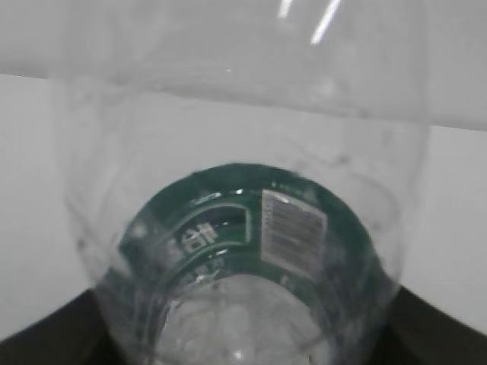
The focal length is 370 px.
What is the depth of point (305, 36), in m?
0.352
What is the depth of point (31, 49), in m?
0.381
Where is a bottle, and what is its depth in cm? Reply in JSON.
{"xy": [242, 140], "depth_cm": 31.5}
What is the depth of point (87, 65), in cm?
38.0
